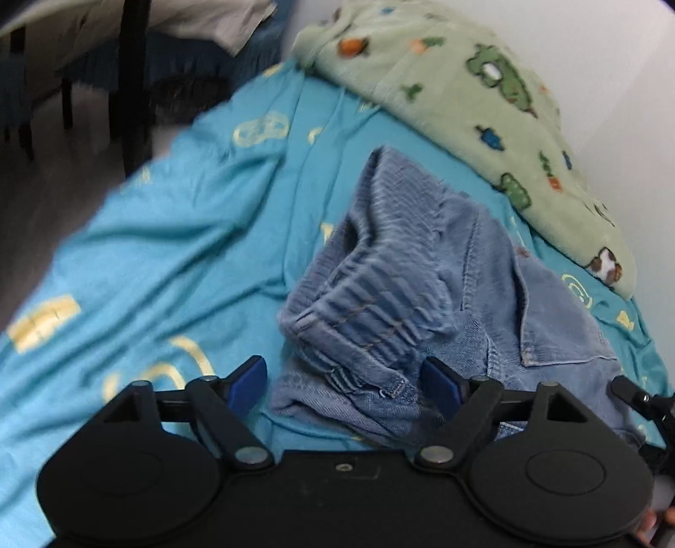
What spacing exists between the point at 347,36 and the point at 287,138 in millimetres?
309

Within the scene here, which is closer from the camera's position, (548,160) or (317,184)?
(317,184)

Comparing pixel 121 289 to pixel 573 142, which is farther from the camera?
pixel 573 142

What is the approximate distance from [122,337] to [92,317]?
3.0 cm

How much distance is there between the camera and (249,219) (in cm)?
24.7

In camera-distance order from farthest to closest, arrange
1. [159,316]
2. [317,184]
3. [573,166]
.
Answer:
[573,166]
[317,184]
[159,316]

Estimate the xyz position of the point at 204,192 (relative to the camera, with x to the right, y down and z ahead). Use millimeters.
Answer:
(-120, -82, 240)

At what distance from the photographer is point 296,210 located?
268mm

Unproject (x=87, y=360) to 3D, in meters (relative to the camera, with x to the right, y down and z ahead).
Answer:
(-0.152, 0.042, 0.135)

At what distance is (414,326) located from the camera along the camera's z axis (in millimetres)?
137

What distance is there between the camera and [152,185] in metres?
0.236

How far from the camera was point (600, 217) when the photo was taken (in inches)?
20.20

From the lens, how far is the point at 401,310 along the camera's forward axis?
0.443ft

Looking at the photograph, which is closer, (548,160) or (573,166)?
(548,160)

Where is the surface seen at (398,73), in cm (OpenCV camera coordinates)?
(9.4, -38.0, 45.5)

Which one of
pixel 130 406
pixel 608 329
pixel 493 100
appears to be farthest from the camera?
pixel 493 100

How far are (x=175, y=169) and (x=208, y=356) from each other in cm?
19.7

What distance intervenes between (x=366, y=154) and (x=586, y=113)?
3.840ft

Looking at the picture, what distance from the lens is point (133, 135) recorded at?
550 millimetres

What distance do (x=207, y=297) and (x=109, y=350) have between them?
7.6cm

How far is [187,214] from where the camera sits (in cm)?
21.9

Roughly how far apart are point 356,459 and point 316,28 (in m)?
0.628

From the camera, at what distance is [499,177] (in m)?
0.465
